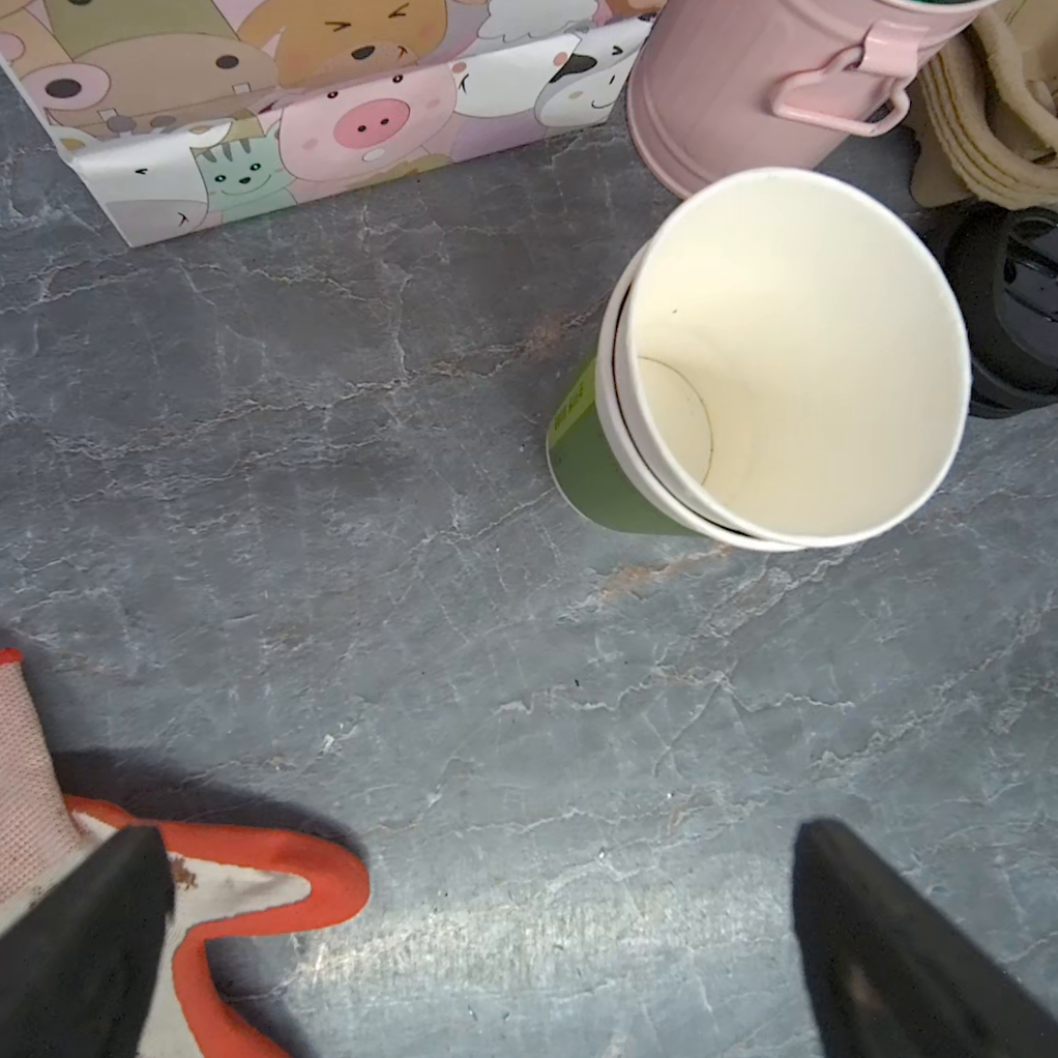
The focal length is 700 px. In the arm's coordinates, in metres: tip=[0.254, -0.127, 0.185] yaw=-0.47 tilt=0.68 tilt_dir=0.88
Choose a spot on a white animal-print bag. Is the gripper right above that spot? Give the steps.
White animal-print bag: pixel (280, 22)
Where the gripper would land: (385, 710)
Error right in the picture ≈ -0.037 m
Error up in the picture ≈ 0.177 m
Picture right, in the arm's axes = (cos(yaw), sin(yaw)) = (cos(-0.47), sin(-0.47)) = (0.892, -0.453)
Picture up, in the arm's axes = (-sin(yaw), cos(yaw)) = (0.453, 0.892)
Move = error right × picture right + error up × picture up = -0.037 × (0.892, -0.453) + 0.177 × (0.453, 0.892) = (0.047, 0.175) m
Target = tip + move = (0.254, -0.127) + (0.047, 0.175) = (0.301, 0.048) m
Length of the move = √(0.047² + 0.175²) = 0.181 m
Lined up (within 0.02 m)? 0.181 ≥ 0.02, so no
